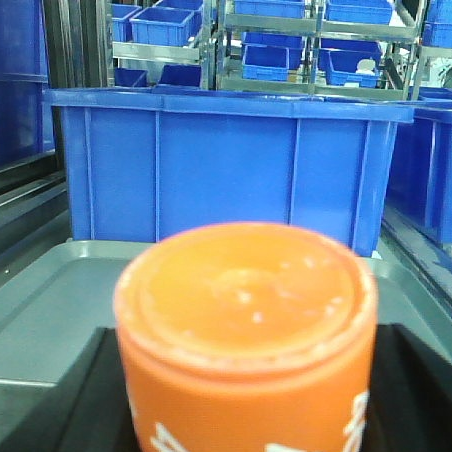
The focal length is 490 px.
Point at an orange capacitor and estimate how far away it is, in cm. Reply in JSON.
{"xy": [245, 340], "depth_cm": 7.2}
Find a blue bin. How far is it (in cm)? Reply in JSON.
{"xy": [223, 164], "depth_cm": 48.9}
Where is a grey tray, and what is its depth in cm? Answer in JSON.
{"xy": [13, 330], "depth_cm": 36.8}
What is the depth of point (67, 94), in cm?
46.3
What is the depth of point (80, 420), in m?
0.08
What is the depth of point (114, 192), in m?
0.50
